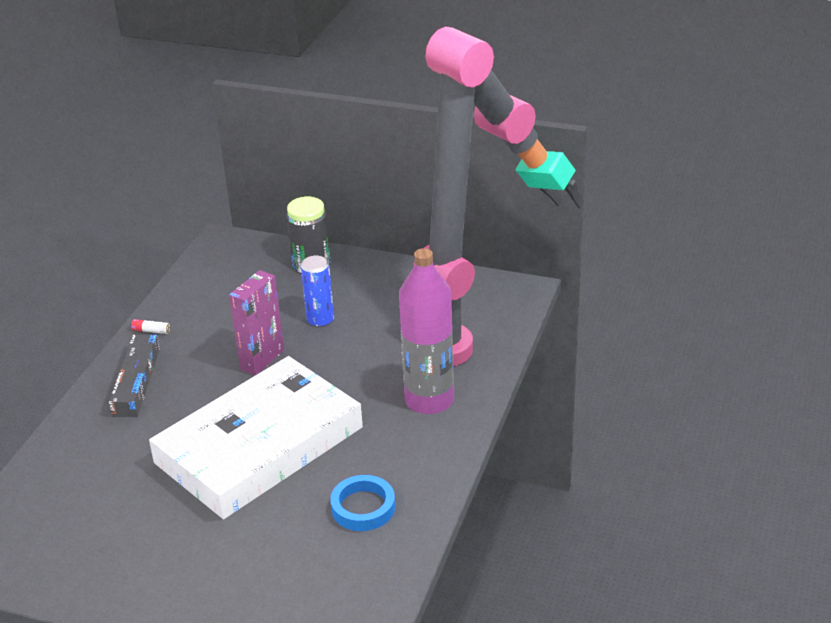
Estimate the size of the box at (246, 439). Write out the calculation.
True span: about 31.2 cm
Edges: (180, 483), (331, 384)
Span in pixels = sqrt((331 - 180)^2 + (483 - 384)^2) = 181 px
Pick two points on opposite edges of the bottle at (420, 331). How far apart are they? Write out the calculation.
True span: about 8.6 cm
Edges: (401, 332), (452, 330)
Span in pixels = sqrt((452 - 401)^2 + (332 - 330)^2) = 51 px
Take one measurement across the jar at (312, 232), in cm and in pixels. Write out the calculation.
True span: about 7.6 cm
Edges: (289, 236), (327, 231)
Span in pixels = sqrt((327 - 289)^2 + (236 - 231)^2) = 38 px
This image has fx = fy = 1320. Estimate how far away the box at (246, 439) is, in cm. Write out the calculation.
Distance from the camera = focal length * true span / span in pixels = 1320 * 31.2 / 181 = 227.5 cm
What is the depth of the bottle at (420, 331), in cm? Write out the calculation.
Distance from the camera = focal length * true span / span in pixels = 1320 * 8.6 / 51 = 222.6 cm
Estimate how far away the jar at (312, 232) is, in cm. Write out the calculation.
Distance from the camera = focal length * true span / span in pixels = 1320 * 7.6 / 38 = 264.0 cm
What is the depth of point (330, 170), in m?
2.808
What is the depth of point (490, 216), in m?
2.743
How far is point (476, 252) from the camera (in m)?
2.808
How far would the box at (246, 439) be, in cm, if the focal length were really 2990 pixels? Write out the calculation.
Distance from the camera = focal length * true span / span in pixels = 2990 * 31.2 / 181 = 515.4 cm
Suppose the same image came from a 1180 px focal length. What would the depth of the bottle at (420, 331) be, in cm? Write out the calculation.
Distance from the camera = focal length * true span / span in pixels = 1180 * 8.6 / 51 = 199.0 cm
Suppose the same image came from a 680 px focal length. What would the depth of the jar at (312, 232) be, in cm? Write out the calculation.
Distance from the camera = focal length * true span / span in pixels = 680 * 7.6 / 38 = 136.0 cm
